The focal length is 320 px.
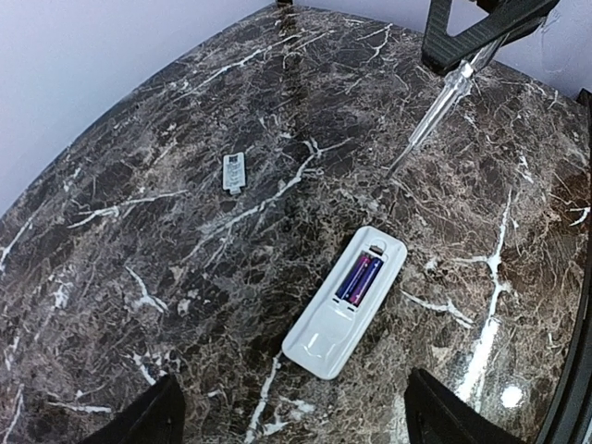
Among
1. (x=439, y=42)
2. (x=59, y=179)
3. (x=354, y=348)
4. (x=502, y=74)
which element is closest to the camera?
(x=439, y=42)

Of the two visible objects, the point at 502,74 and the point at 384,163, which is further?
the point at 502,74

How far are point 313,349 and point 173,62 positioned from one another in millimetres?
544

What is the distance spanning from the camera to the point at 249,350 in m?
0.244

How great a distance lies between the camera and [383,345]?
0.234 meters

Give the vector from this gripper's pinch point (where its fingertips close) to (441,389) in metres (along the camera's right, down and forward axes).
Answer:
(0.041, -0.007, -0.018)

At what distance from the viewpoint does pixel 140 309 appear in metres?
0.271

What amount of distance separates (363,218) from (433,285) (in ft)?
0.298

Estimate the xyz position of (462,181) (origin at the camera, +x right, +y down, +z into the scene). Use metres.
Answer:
(0.190, -0.045, 0.308)

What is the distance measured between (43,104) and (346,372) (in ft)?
1.861

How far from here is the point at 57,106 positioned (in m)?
0.412

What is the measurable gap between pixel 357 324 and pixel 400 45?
0.479 metres

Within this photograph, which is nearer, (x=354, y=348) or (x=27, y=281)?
(x=354, y=348)

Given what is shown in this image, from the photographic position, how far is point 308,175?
33.2 centimetres

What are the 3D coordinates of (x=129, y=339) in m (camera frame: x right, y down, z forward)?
(-0.148, 0.108, 0.255)

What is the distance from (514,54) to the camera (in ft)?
1.470

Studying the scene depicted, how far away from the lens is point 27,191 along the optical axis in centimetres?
38.9

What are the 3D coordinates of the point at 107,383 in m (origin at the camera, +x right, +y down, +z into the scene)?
(-0.166, 0.147, 0.233)

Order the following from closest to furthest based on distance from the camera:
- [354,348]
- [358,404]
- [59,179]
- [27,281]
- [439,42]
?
[439,42], [358,404], [354,348], [27,281], [59,179]

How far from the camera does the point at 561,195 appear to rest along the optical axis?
0.928 feet

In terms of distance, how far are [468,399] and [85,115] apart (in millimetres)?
663

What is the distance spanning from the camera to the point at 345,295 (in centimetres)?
24.0

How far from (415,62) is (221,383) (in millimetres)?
510

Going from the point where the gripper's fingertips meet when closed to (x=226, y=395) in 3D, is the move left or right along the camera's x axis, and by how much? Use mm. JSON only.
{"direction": "left", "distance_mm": 52}

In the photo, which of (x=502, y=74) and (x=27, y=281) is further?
(x=502, y=74)

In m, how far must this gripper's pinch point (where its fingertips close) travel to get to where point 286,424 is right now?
0.153

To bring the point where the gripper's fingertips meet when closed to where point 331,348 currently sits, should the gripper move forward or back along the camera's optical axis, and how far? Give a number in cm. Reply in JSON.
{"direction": "forward", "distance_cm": 12.7}
